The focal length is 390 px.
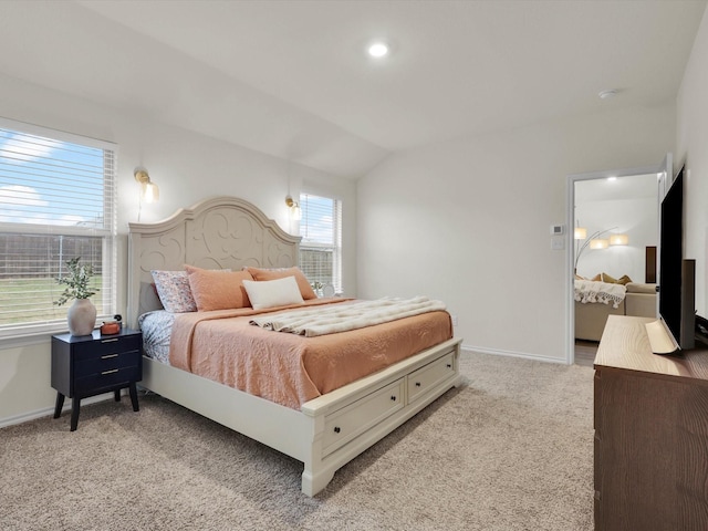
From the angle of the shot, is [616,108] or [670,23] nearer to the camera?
[670,23]

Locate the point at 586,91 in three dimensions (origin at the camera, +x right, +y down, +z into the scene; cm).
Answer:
(203, -152, 337)

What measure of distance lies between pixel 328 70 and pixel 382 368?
2.30 metres

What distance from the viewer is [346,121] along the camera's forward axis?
4.13m

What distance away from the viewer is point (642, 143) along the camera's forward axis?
12.0 ft

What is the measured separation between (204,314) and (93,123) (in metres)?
1.72

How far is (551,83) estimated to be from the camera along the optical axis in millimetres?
3229

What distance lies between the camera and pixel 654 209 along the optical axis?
25.0ft

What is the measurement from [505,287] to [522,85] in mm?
2116

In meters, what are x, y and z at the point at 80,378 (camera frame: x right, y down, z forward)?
(-1.76, 0.73, 2.49)

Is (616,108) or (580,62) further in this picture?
(616,108)

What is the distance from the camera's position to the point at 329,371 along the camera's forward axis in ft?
6.53

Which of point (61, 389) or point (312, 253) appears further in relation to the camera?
point (312, 253)

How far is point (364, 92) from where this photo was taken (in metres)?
3.45

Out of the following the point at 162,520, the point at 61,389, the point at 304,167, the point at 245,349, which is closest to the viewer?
the point at 162,520

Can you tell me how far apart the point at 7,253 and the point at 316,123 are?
9.45 feet

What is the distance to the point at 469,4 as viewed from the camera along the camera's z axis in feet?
7.34

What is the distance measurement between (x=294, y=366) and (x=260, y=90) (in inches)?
102

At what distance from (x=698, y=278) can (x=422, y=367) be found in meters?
1.69

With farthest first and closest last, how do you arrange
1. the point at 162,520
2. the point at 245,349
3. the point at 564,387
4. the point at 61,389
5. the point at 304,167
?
the point at 304,167 → the point at 564,387 → the point at 61,389 → the point at 245,349 → the point at 162,520

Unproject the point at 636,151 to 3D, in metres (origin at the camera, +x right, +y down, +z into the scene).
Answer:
(2.70, -1.09, 3.69)

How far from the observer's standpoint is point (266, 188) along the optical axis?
4363mm

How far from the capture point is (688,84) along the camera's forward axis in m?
2.79
